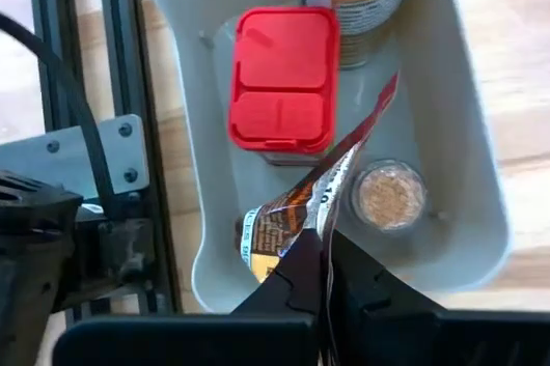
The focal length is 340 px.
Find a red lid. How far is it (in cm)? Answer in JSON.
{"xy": [287, 37], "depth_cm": 15.0}
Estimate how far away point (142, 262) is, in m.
0.193
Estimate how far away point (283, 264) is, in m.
0.077
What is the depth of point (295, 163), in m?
0.207
